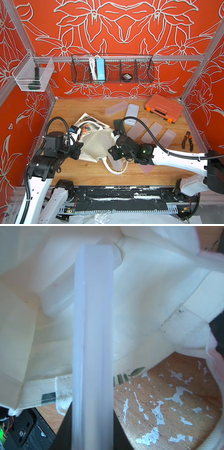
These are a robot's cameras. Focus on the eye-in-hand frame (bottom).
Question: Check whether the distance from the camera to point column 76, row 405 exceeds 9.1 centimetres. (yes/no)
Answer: no

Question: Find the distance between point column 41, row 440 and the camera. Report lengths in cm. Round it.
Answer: roughly 25 centimetres

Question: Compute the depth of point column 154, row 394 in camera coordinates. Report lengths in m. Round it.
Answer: roughly 0.22 metres

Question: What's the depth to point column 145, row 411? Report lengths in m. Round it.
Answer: roughly 0.21 metres

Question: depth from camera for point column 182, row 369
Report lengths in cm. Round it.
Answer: roughly 22 centimetres

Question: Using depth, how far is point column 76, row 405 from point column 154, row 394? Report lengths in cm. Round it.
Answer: roughly 18 centimetres

